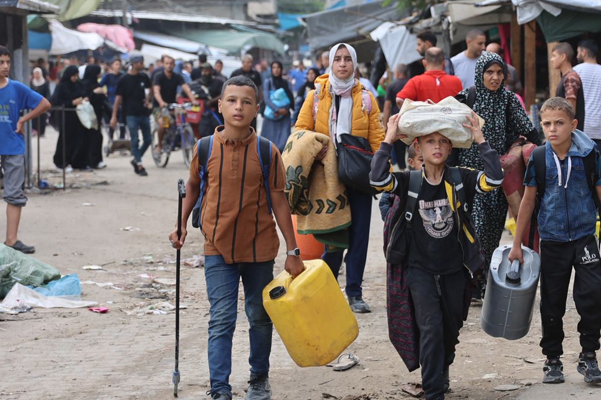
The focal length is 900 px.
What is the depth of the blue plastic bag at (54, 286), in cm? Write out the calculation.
Edge pixels: (32, 288), (81, 287)
True size ≈ 40.7 cm
Apparent size = √((81 − 32)² + (288 − 287)²) = 49 px
Distance from the camera = focal length × true size / apparent size = 900 × 40.7 / 49 = 747.6 cm
